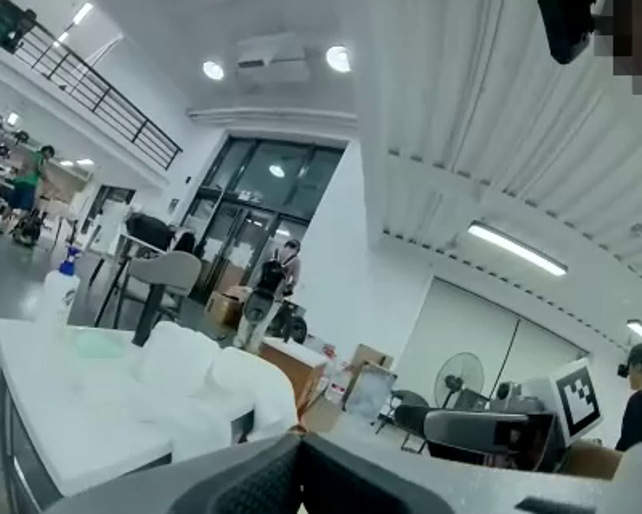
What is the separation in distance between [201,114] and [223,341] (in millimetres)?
6675

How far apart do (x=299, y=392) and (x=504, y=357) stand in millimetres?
4005

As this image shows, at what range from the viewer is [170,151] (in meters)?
6.265

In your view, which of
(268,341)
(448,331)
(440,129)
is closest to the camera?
(268,341)

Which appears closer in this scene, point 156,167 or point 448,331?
point 448,331

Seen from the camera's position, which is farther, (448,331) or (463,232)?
(448,331)

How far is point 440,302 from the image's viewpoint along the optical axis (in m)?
3.990

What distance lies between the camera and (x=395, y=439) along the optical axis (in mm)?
2647

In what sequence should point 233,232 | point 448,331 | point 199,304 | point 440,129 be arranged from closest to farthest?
point 440,129, point 448,331, point 199,304, point 233,232

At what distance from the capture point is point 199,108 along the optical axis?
639.6cm

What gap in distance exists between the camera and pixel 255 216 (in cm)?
556.9

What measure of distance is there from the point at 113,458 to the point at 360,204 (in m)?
4.892

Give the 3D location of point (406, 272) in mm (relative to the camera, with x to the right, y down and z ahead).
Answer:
(1498, 233, 4199)

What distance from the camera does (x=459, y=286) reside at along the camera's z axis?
399.1 cm

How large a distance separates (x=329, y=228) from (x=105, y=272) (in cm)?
388.8

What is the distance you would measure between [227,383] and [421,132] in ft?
8.039

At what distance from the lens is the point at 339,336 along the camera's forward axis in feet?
13.117

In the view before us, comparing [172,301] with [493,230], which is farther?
[493,230]

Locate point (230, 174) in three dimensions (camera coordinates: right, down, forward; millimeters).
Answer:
(-2352, -2279, 6292)

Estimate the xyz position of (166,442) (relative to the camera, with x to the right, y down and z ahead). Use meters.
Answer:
(-0.222, 0.257, 0.240)

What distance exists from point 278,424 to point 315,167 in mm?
5823

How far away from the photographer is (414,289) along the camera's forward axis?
160.51 inches

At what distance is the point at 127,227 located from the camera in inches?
70.22
